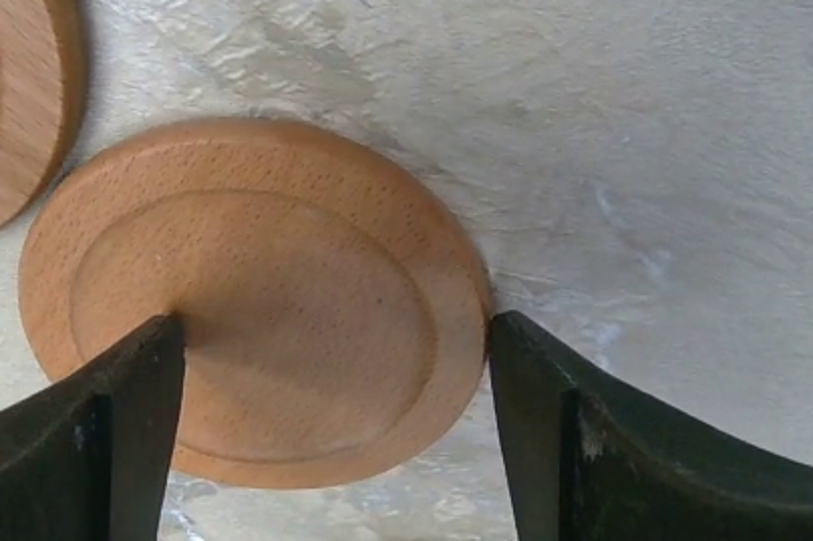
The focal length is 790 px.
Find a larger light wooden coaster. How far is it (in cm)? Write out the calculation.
Position in the image: (331, 290)
Edge pixels: (21, 303), (488, 303)
Size in the image = 488 - 21 = 467 px
Actual size ≈ 9.1 cm
Distance from the camera = focal length · actual size / size in the image = 790 · 9.1 / 467 = 15.4 cm
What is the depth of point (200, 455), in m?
0.177
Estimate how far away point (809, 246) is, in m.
0.138
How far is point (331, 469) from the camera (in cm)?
17.6
